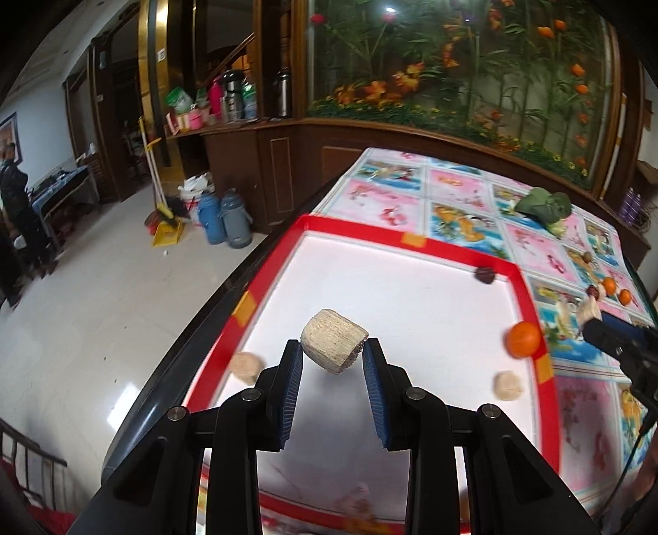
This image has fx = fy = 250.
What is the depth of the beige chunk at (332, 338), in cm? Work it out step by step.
Actual size ~ 2.6 cm
Opposite edges: (317, 363), (345, 318)
Size in pixels = sqrt((345 - 317)**2 + (363 - 318)**2) = 53 px
Depth = focal length * actual size / size in pixels = 250 * 2.6 / 53 = 12.3 cm
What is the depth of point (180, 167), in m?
1.533
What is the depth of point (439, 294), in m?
0.237
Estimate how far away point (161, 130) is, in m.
1.338
